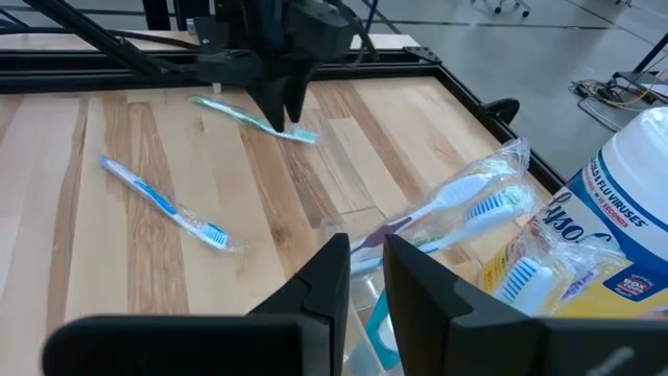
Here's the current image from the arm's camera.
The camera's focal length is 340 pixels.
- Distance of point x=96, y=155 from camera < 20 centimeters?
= no
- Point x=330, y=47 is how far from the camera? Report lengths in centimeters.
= 30.7
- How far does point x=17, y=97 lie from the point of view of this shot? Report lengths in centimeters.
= 42.0
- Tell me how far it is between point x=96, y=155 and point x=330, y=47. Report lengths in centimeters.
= 29.1
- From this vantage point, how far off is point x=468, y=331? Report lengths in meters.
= 0.053
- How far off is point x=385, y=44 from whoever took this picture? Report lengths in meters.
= 0.698
